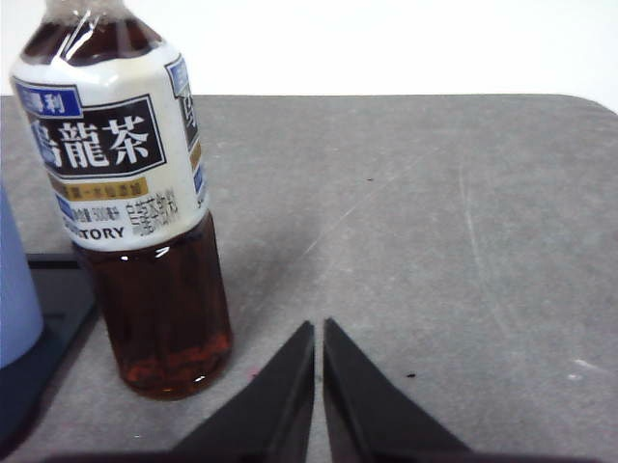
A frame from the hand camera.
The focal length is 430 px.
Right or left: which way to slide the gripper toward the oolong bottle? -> left
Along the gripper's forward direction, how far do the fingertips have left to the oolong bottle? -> 6.0 centimeters
